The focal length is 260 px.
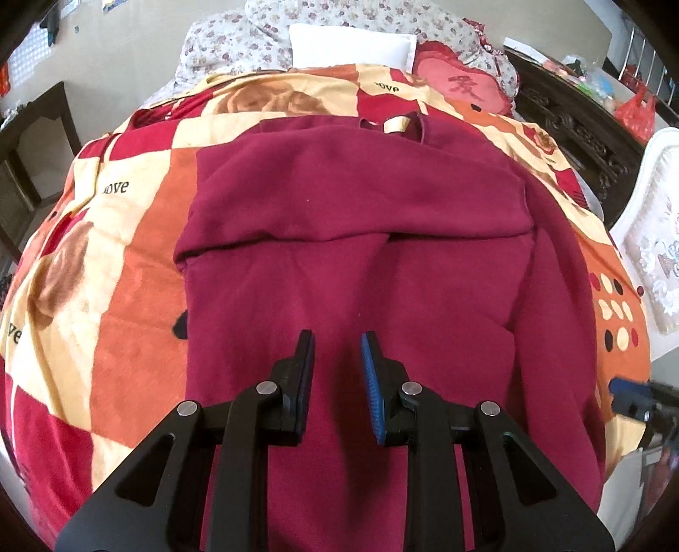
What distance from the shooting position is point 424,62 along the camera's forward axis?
2.049 ft

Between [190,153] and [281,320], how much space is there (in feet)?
0.75

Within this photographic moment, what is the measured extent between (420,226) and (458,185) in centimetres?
7.6

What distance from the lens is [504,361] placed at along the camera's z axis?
0.541 ft

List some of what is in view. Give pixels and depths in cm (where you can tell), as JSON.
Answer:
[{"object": "floral quilt", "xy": [238, 47]}, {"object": "red heart-shaped cushion", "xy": [463, 85], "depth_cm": 62.1}, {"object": "maroon sweatshirt", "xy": [361, 238], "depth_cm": 20.5}, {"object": "white pillow", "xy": [352, 45]}, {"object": "pale label", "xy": [396, 125], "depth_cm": 24.3}, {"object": "blanket", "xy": [127, 263], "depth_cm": 18.4}]

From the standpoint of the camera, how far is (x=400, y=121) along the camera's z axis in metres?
0.24

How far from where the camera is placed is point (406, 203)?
0.22 meters

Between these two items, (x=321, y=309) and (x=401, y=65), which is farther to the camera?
(x=401, y=65)

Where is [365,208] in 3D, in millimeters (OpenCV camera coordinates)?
(25, -59, 213)

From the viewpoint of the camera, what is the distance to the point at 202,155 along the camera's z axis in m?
0.23

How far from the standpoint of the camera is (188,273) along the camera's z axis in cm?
18.2

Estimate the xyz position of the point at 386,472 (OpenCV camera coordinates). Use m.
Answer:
(0.031, 0.118, 0.126)

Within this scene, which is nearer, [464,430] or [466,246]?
[464,430]

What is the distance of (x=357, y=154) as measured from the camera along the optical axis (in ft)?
0.74

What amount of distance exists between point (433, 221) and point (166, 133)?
329 millimetres

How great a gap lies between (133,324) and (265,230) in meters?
0.14

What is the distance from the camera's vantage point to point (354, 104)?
381mm

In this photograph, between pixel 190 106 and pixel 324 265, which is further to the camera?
pixel 190 106
